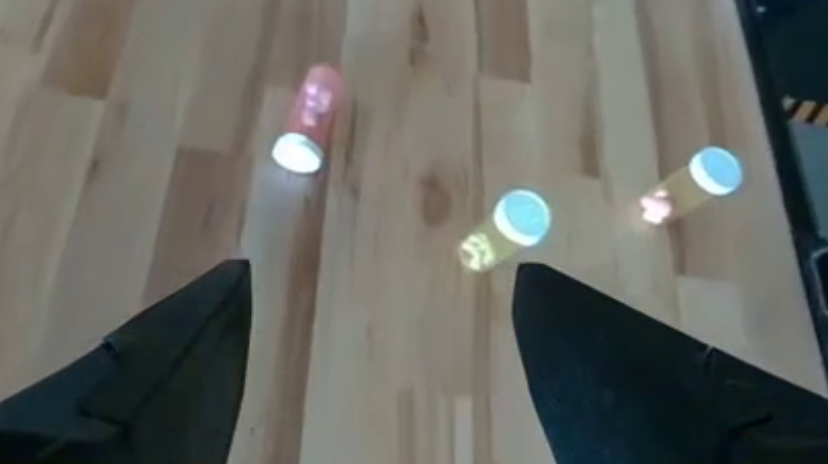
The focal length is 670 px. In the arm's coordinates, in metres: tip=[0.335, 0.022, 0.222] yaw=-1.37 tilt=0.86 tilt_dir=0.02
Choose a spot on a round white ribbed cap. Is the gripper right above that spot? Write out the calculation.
Round white ribbed cap: at (297, 154)
Where the gripper would land: (259, 450)
Offset right in the picture ~ 0.011 m
Offset up in the picture ~ 0.152 m
Picture right, in the arm's axes = (cos(yaw), sin(yaw)) = (cos(-1.37), sin(-1.37)) = (0.199, -0.980)
Picture up, in the arm's axes = (-sin(yaw), cos(yaw)) = (0.980, 0.199)
Move = offset right * picture right + offset up * picture up = 0.011 * (0.199, -0.980) + 0.152 * (0.980, 0.199) = (0.151, 0.019) m
Target = tip + move = (0.335, 0.022) + (0.151, 0.019) = (0.486, 0.041) m
Length of the move = sqrt(0.151**2 + 0.019**2) = 0.152 m
Lined up (within 0.02 m)? 0.152 >= 0.02, so no
